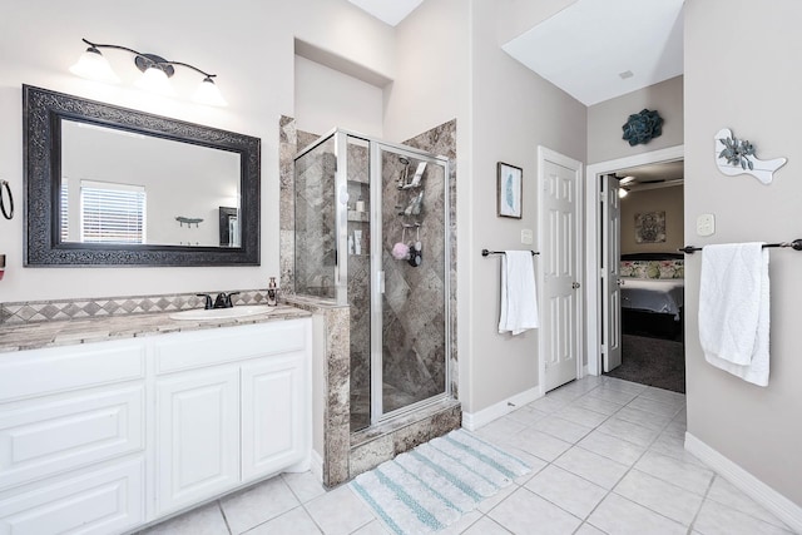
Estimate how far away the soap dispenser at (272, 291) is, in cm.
219.3
